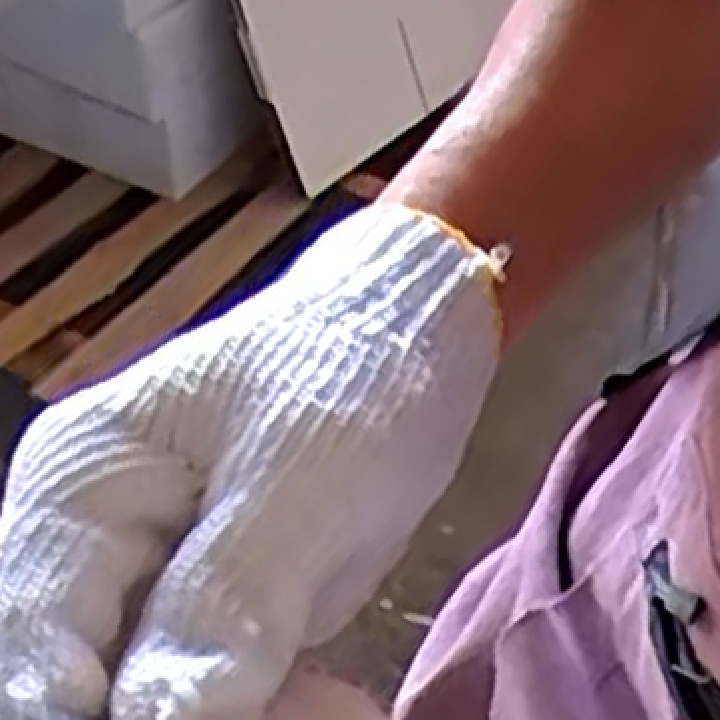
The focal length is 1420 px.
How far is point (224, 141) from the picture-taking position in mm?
1522

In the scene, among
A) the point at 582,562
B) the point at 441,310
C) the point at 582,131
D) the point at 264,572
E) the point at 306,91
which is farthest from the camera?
the point at 306,91

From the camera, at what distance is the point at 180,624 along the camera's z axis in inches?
9.21

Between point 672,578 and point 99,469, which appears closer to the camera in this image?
point 99,469

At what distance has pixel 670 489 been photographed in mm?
381

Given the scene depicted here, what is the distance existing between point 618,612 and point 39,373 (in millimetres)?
1023

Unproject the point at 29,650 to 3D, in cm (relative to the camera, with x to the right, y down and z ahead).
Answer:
(-5.1, 4.5, 22.7)

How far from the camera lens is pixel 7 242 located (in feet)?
4.74

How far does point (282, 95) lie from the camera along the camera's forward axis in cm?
143.9

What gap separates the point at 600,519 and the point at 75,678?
0.725 feet

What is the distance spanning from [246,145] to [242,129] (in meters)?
0.02

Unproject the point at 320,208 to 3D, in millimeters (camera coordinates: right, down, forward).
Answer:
(-40, -156, 1466)

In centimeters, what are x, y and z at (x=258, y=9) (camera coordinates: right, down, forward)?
(-9.8, -34.1, 139.7)

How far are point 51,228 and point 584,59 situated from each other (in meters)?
1.15

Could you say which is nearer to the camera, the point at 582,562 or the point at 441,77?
the point at 582,562

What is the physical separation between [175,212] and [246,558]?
1269 millimetres

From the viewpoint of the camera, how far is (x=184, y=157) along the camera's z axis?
4.873 feet

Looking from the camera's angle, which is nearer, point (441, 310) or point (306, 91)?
point (441, 310)

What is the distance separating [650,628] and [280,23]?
113.6 cm

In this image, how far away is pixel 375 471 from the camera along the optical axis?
0.25 meters

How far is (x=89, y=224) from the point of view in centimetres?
146.8

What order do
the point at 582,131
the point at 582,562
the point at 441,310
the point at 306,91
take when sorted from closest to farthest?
the point at 441,310 → the point at 582,131 → the point at 582,562 → the point at 306,91

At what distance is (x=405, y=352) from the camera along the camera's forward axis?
0.877 ft
